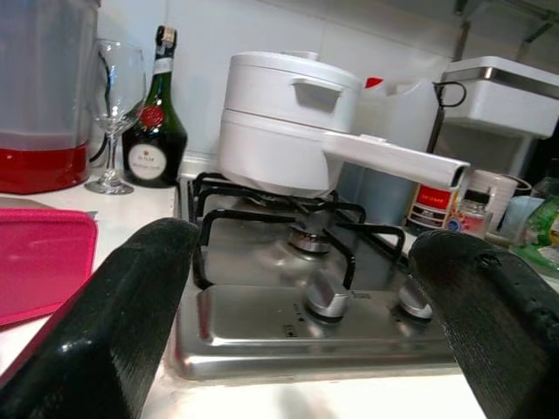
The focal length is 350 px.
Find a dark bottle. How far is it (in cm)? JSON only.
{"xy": [154, 144], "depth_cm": 53.8}
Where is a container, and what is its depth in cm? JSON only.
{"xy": [513, 96], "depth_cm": 69.2}
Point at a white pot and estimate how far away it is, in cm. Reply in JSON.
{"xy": [298, 89], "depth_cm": 43.2}
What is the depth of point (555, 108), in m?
0.730
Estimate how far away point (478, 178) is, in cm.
68.2
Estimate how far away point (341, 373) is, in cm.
22.2
